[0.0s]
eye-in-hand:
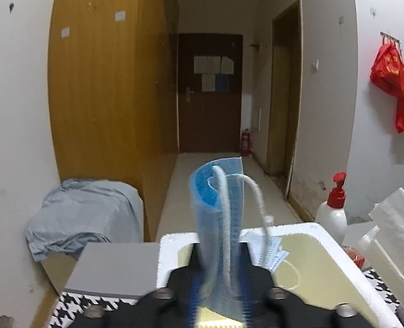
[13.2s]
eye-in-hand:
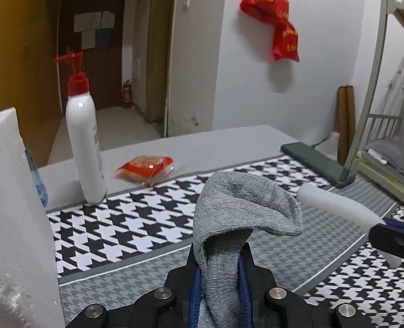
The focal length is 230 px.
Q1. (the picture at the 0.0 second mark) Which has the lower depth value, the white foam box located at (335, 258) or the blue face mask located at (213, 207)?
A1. The closer one is the blue face mask.

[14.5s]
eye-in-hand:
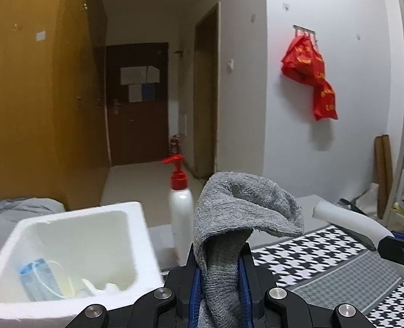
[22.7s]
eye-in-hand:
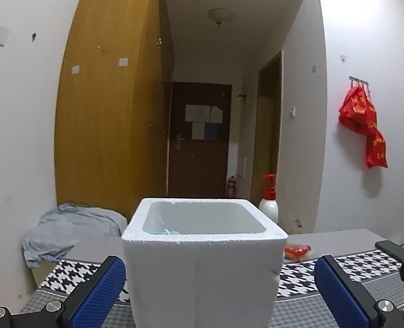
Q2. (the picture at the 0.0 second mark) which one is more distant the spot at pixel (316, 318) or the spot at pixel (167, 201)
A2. It would be the spot at pixel (167, 201).

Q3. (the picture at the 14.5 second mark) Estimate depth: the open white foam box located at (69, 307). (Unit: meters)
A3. It's about 0.12 m away.

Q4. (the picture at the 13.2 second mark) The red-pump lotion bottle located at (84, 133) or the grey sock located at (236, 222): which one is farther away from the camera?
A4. The farther one is the red-pump lotion bottle.

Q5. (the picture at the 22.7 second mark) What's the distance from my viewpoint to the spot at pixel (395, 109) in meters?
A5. 1.38 m or so.

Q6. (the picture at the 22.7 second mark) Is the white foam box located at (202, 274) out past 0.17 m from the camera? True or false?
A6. True.

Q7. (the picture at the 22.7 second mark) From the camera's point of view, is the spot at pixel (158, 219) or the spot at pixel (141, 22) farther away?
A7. The spot at pixel (141, 22), by depth.

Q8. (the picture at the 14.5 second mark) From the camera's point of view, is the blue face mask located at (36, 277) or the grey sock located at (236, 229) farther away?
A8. The blue face mask is deeper.

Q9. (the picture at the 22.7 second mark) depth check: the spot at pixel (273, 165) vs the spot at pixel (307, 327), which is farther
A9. The spot at pixel (273, 165) is further.

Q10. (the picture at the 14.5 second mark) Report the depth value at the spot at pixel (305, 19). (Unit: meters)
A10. The spot at pixel (305, 19) sits about 1.26 m away.

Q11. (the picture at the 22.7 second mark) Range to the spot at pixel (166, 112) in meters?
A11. Roughly 3.42 m.

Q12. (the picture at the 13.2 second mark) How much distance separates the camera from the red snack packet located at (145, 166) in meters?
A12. The camera is 0.35 m from the red snack packet located at (145, 166).

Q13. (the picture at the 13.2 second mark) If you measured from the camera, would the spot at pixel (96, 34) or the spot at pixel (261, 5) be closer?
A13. The spot at pixel (261, 5) is in front.

